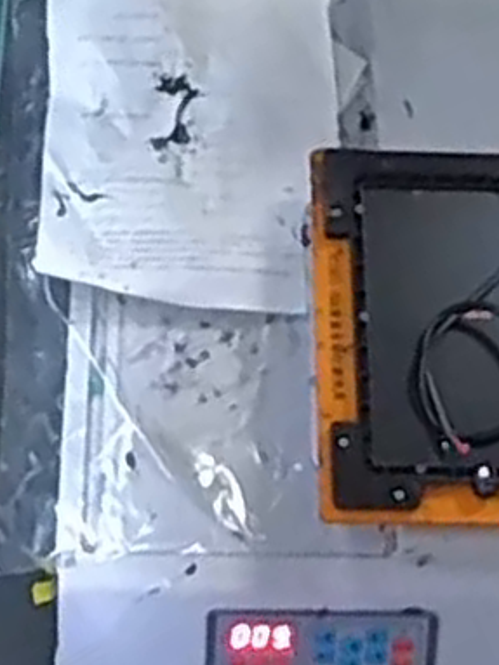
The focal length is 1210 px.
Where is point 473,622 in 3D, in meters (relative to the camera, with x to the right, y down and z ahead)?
(0.116, 0.150, 0.636)

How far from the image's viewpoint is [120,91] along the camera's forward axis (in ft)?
2.272

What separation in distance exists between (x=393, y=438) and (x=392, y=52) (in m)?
0.253

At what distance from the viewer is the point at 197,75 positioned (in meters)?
0.699

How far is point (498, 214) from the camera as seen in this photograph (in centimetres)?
63.5

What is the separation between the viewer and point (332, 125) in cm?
70.5

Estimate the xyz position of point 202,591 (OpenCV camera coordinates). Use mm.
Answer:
(-24, 131, 618)

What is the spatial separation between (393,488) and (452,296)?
0.344 ft

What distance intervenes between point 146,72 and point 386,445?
0.266 m

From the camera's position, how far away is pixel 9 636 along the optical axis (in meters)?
0.760

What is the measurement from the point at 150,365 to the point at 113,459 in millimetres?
55

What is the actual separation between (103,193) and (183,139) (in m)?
0.058

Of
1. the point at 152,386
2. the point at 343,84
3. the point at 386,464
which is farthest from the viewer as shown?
the point at 343,84

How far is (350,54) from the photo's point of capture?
2.393 ft

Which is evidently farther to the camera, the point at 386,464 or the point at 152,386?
the point at 152,386

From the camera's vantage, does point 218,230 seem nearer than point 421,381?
No

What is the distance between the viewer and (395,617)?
2.057ft

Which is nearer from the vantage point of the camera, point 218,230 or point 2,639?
point 218,230

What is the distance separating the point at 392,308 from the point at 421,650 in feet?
0.585

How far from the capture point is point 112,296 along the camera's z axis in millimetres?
669

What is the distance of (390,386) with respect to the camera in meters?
0.596

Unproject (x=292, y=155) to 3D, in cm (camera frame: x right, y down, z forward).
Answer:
(2.5, -10.2, 69.1)

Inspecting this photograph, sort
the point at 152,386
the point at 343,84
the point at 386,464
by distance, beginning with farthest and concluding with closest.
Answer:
the point at 343,84 → the point at 152,386 → the point at 386,464
